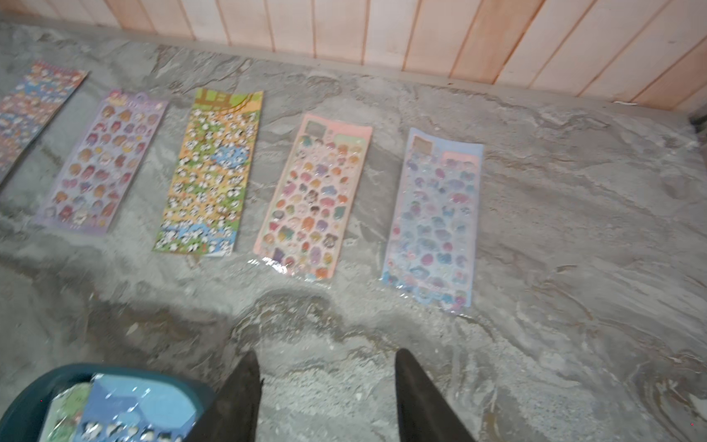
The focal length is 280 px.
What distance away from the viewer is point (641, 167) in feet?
1.222

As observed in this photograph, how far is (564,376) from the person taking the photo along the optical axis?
0.290 metres

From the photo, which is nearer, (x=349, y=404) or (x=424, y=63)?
(x=349, y=404)

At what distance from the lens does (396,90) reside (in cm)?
39.9

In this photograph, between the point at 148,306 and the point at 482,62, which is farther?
the point at 482,62

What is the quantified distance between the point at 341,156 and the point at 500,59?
256 mm

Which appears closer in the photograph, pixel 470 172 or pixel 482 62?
pixel 470 172

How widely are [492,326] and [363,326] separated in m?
0.131

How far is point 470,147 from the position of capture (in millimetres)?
369

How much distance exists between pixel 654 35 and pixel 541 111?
0.120 meters

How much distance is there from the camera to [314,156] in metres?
0.354

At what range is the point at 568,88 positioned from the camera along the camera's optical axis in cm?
41.3

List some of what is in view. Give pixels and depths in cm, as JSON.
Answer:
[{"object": "pale blue sheet", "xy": [432, 216], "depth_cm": 33.3}]

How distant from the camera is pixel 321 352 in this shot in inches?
11.14

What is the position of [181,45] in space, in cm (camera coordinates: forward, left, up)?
(41.5, 27.8, 26.4)

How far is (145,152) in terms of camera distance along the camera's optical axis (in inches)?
13.71

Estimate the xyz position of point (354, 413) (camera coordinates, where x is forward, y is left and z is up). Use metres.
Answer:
(0.268, 0.000, -0.167)

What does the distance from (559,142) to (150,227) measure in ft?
1.722
